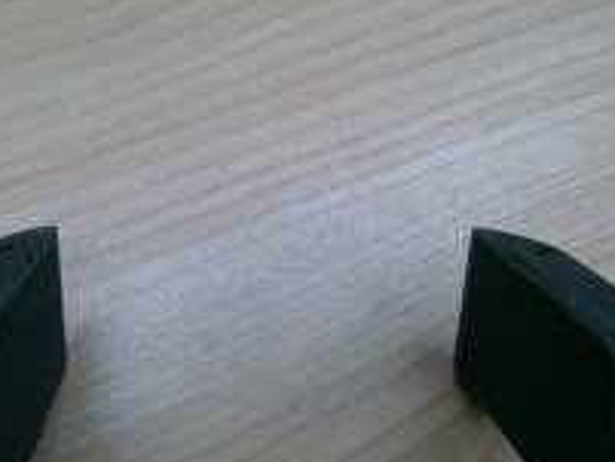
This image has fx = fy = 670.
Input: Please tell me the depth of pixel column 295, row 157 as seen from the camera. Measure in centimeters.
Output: Roughly 13.0 centimeters.
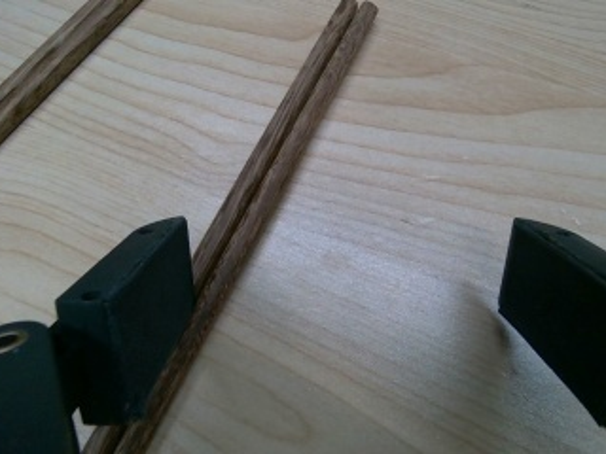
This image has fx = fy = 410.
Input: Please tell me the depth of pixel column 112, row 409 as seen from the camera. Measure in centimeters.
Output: Roughly 6.5 centimeters.
